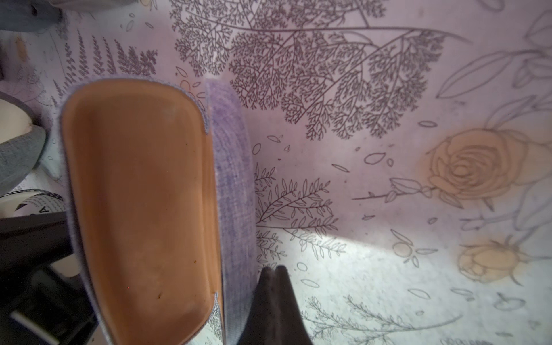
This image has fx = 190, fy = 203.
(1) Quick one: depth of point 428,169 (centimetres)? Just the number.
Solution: 8.2
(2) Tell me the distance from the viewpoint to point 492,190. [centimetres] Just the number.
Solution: 7.6
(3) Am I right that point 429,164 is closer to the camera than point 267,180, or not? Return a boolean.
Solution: True
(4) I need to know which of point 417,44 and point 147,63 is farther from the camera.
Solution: point 147,63
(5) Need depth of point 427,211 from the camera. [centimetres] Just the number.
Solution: 8.6
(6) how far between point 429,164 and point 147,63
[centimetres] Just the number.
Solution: 17.0
